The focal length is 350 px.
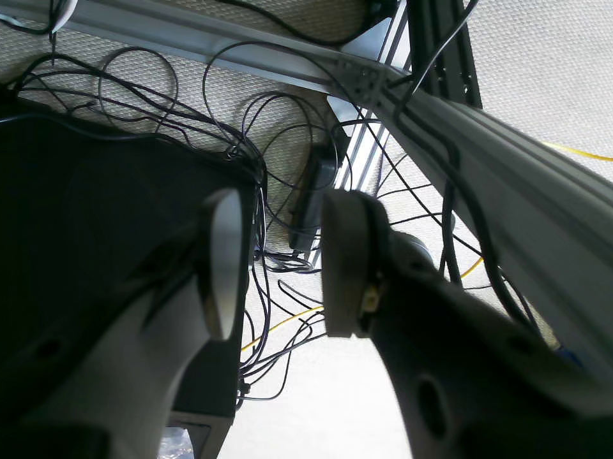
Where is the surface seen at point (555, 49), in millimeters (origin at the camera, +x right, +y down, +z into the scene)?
(425, -309, 611)

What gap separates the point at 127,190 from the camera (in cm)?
45.9

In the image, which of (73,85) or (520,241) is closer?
(520,241)

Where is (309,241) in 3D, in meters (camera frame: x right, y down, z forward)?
(0.005, 0.025, 0.690)

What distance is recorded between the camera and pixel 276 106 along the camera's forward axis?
23.52 inches

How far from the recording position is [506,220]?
22.1cm

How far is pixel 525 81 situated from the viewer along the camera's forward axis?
2.088 feet

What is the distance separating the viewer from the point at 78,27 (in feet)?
1.55

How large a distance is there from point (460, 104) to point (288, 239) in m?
0.44

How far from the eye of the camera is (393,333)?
0.09m

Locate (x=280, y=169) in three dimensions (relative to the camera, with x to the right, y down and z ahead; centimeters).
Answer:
(-5.1, -11.3, 65.8)

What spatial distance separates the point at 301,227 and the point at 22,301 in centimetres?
46.3

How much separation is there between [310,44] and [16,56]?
46.8cm

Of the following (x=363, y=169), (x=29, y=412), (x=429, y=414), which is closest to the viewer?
(x=29, y=412)

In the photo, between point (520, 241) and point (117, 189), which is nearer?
point (520, 241)

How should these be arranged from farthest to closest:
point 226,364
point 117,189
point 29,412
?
1. point 117,189
2. point 226,364
3. point 29,412

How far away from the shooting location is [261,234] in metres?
0.66

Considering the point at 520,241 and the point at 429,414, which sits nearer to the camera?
the point at 429,414

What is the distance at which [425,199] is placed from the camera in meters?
0.69

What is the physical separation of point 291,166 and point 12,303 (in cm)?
47.1

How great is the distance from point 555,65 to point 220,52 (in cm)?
57.3

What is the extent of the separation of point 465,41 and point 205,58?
1.124 feet

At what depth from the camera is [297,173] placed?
664 millimetres
